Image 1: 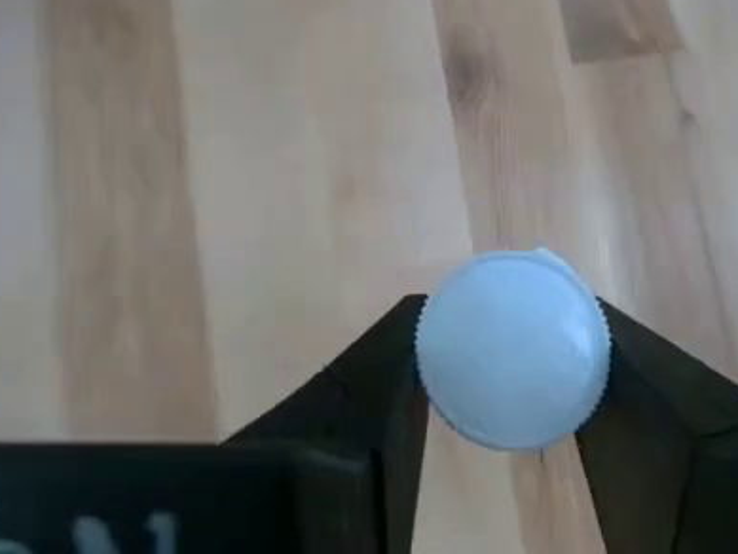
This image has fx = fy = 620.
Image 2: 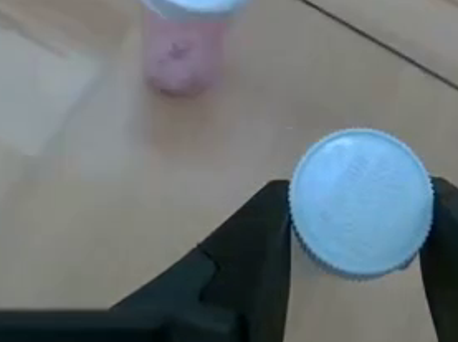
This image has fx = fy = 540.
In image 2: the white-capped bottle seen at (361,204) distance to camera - 3.7 inches
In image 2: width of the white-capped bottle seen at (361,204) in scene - 1.0 inches
